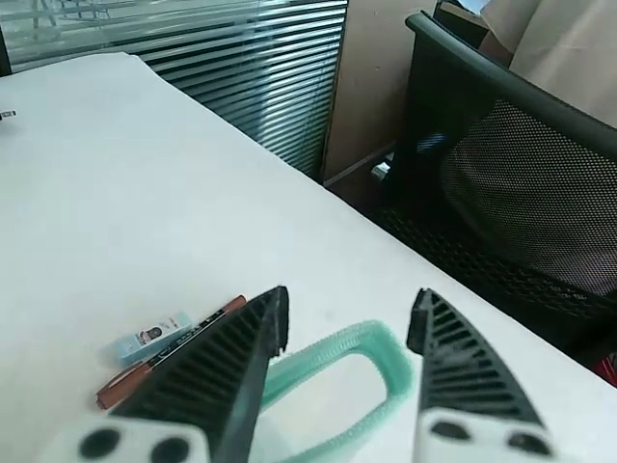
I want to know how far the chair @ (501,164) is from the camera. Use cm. 58.7 cm or so.
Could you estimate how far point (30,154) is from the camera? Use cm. Depth: 49.1 cm.
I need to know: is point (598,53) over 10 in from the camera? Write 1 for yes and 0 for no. 1
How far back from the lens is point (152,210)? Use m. Close to 0.470 m.
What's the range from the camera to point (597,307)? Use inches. Maybe 25.3 in.
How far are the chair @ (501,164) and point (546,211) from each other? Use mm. The distance is about 86 mm.
